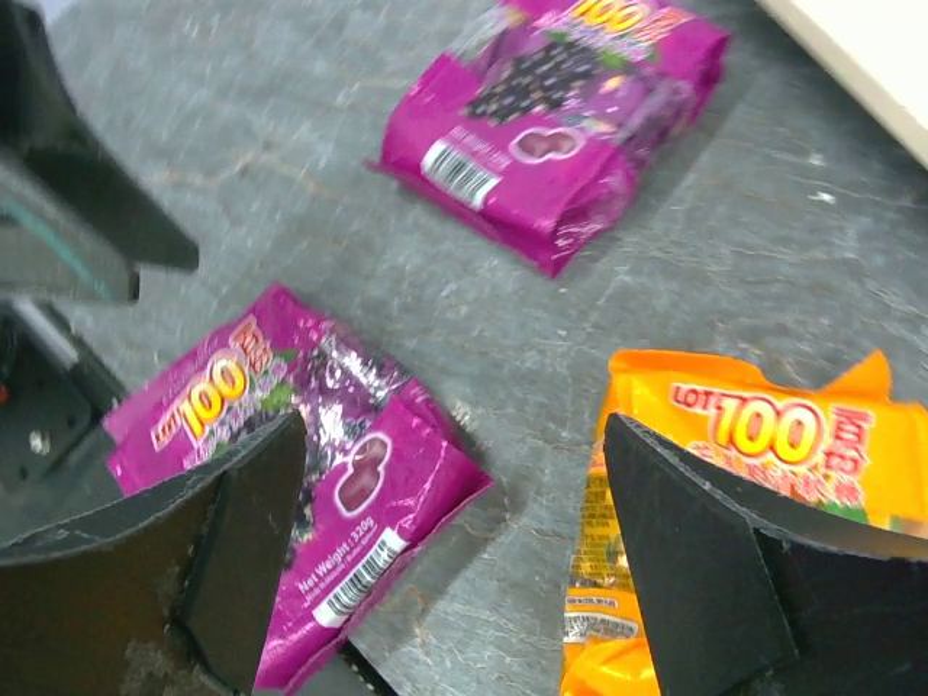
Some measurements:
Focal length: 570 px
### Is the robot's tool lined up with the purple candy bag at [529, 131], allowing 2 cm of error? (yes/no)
no

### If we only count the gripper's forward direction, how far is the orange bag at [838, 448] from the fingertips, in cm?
Close to 3.4 cm.

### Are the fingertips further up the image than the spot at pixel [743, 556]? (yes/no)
Yes.

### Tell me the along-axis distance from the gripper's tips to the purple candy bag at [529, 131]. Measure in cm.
Approximately 21.1 cm.

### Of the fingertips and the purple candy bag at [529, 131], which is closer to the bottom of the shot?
The fingertips are closer to the bottom edge than the purple candy bag at [529, 131].

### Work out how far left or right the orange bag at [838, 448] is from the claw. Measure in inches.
6.0 in to the right or so.

